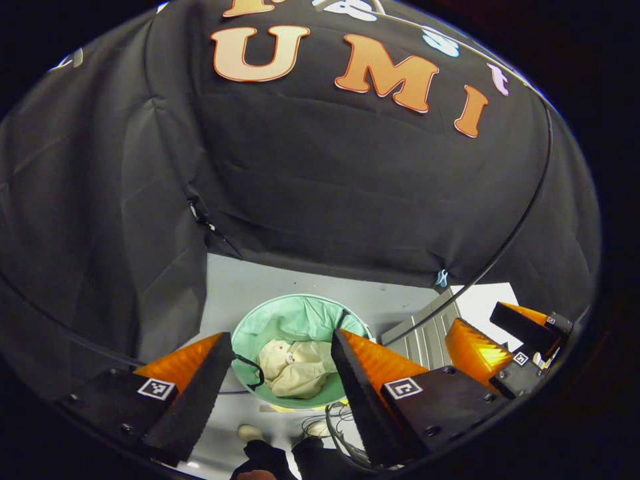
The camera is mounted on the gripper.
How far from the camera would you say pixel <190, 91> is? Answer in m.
0.475 m

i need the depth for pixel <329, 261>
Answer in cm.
113.3 cm

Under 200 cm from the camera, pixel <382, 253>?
Yes

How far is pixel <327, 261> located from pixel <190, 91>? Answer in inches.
43.3 in

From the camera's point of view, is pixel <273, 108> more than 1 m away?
No

